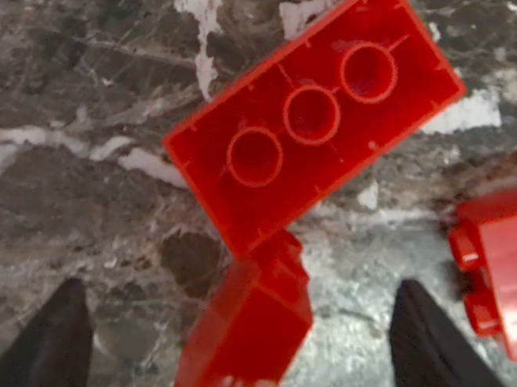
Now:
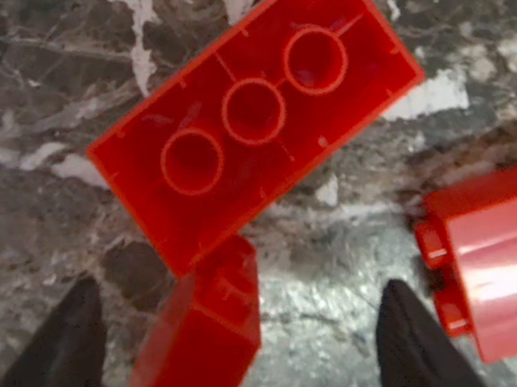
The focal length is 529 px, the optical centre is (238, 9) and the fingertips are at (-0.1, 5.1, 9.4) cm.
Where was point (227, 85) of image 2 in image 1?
[288, 90]
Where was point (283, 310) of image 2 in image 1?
[323, 305]
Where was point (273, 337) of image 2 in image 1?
[314, 329]
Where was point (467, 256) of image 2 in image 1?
[498, 261]
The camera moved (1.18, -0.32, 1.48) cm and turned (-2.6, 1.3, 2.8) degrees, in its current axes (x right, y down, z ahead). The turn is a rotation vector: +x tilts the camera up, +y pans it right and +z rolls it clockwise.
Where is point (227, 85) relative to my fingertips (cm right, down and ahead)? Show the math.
Match in image 1: (288, 90)
Lens distortion: small
Corrected for the turn = (288, 90) rotated by (2.6, -1.3, -2.8) degrees = (279, 63)
Parallax in x = 279 − 227 = 52 px
Pixels from centre = 279 − 238 = 41 px
Depth = (focal length × move right − pixels from centre × move ahead) / parallax = (529 × 1.18 − 41 × 1.48) / 52 = (624.22 − 60.68) / 52 = 563.54 / 52 = 10.8 cm
Right of the camera = (x − centre x) × depth / focal length = (227 − 238) × 10.8 / 529 = -0.2 cm
Down from the camera = (y − centre y) × depth / focal length = (85 − 9) × 10.8 / 529 = 1.6 cm
From the fingertips = (right, down, depth) − fingertips = (-0.2, 1.6, 10.8) − (-0.1, 5.1, 9.4) = (-0.1, -3.5, 1.4) cm
Between the fingers? no
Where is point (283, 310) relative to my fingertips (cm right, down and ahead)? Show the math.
Match in image 1: (323, 305)
Lens distortion: small
Corrected for the turn = (323, 305) rotated by (2.6, -1.3, -2.8) degrees = (322, 269)
Parallax in y = 269 − 310 = -41 px
Pixels from centre = 269 − 9 = 260 px
Depth = (focal length × move down − pixels from centre × move ahead) / parallax = (529 × (-0.32) − 260 × 1.48) / (-41) = (-169.28 − 384.8) / (-41) = -554.08 / (-41) = 13.5 cm
Right of the camera ≈ 1.2 cm
Down from the camera ≈ 7.2 cm
From the fingertips = (right, down, depth) − fingertips = (1.2, 7.2, 13.5) − (-0.1, 5.1, 9.4) = (1.3, 2.1, 4.1) cm
Between the fingers? no
